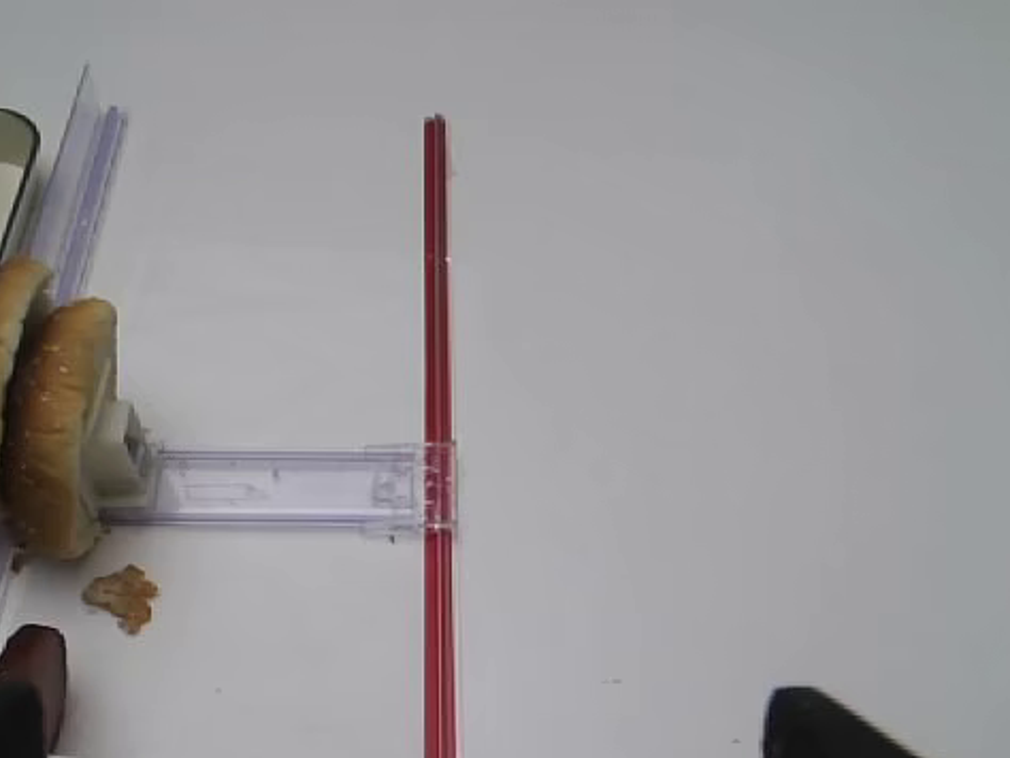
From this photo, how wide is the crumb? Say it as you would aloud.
one inch

